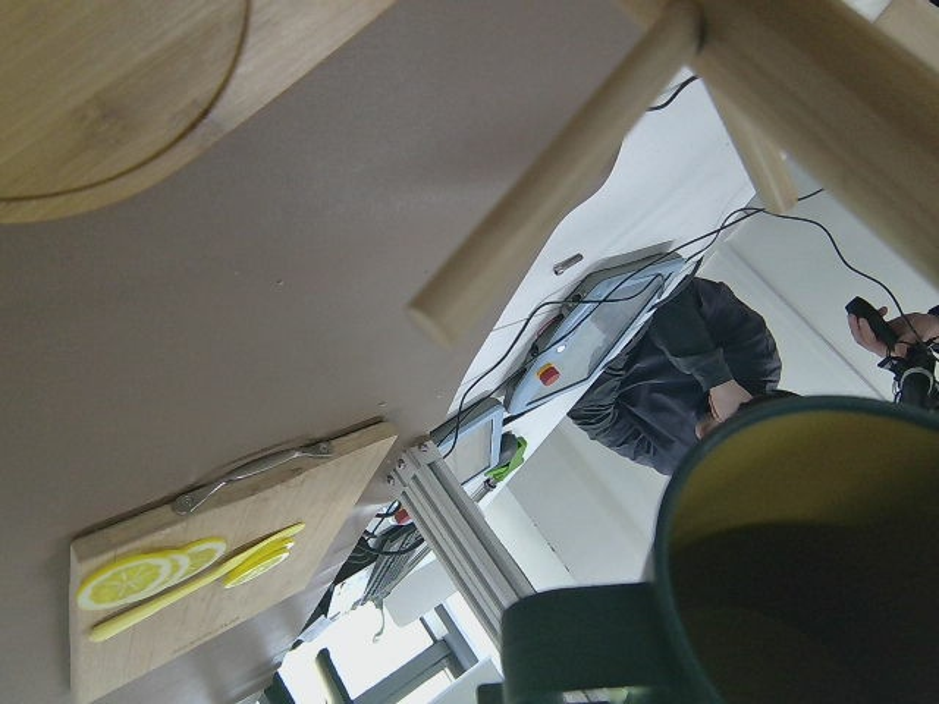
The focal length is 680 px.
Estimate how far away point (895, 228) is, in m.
0.113
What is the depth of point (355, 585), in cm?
121.6
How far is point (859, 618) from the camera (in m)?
0.157
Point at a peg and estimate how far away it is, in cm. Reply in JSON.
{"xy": [552, 191], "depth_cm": 11.1}
